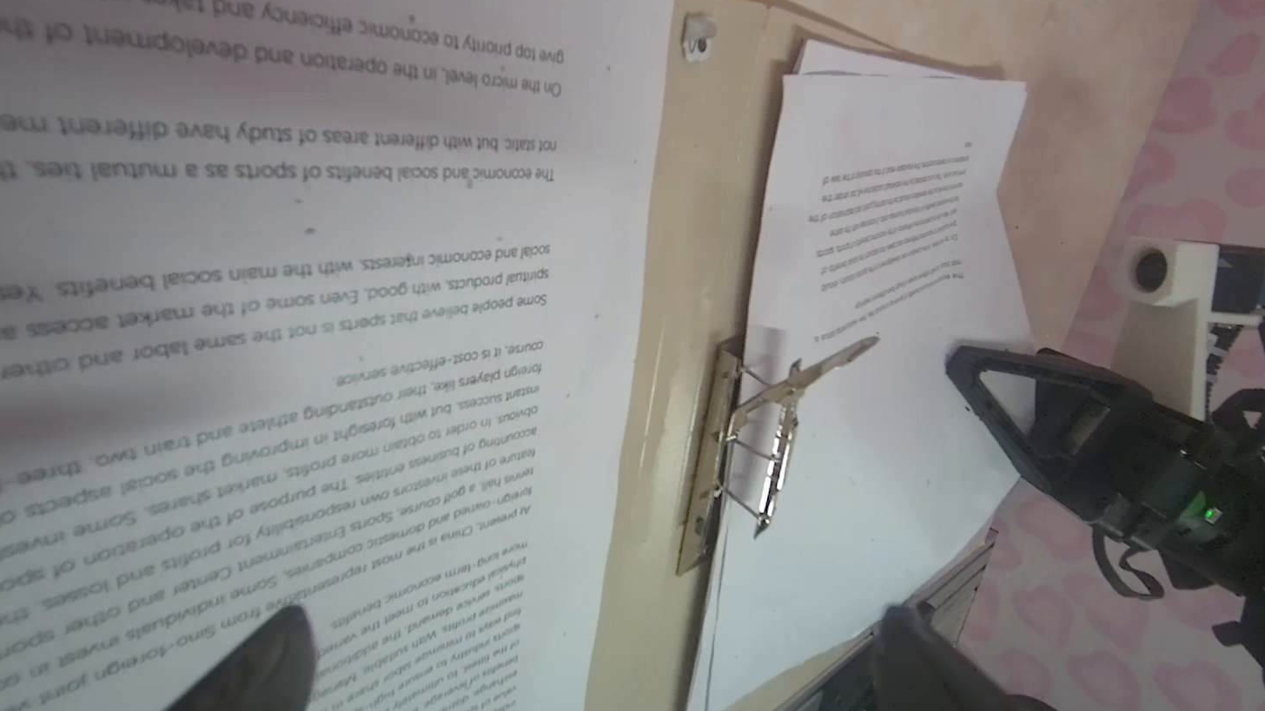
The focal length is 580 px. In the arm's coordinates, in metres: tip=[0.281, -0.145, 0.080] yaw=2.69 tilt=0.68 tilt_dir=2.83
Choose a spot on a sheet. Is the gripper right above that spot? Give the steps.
Sheet: at (219, 92)
Going straight down, the gripper lands at: (406, 435)
Error right in the image ≈ -0.025 m
Error up in the image ≈ 0.077 m
Image right, in the arm's axes = (cos(yaw), sin(yaw)) = (cos(2.69), sin(2.69)) = (-0.900, 0.436)
Image up, in the arm's axes = (-sin(yaw), cos(yaw)) = (-0.436, -0.900)
Move = error right × image right + error up × image up = -0.025 × (-0.900, 0.436) + 0.077 × (-0.436, -0.900) = (-0.011, -0.080) m
Target = tip + move = (0.281, -0.145) + (-0.011, -0.080) = (0.270, -0.225) m
Length of the move = √((-0.011)² + (-0.080)²) = 0.081 m
Lined up (within 0.02 m)? 0.081 ≥ 0.02, so no
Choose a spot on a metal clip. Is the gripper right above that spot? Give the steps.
Metal clip: at (723, 424)
Going straight down, the gripper lands at: (406, 435)
Error right in the image ≈ 0.118 m
Error up in the image ≈ -0.040 m
Image right, in the arm's axes = (cos(yaw), sin(yaw)) = (cos(2.69), sin(2.69)) = (-0.900, 0.436)
Image up, in the arm's axes = (-sin(yaw), cos(yaw)) = (-0.436, -0.900)
Move = error right × image right + error up × image up = 0.118 × (-0.900, 0.436) + (-0.040) × (-0.436, -0.900) = (-0.089, 0.087) m
Target = tip + move = (0.281, -0.145) + (-0.089, 0.087) = (0.192, -0.058) m
Length of the move = √((-0.089)² + 0.087²) = 0.124 m
Lined up (within 0.02 m)? 0.124 ≥ 0.02, so no
